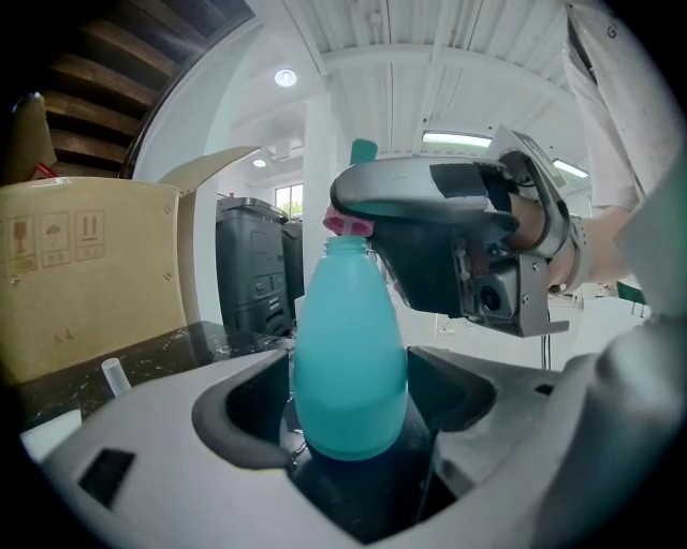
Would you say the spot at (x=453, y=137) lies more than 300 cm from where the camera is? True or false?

False.

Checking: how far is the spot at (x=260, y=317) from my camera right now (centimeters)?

84.0 cm.

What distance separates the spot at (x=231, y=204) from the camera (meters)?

0.692 m.

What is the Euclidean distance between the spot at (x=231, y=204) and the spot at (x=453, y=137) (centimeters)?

252.9 cm.

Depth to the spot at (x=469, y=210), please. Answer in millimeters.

62 mm.

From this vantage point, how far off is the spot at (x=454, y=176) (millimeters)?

59 mm.

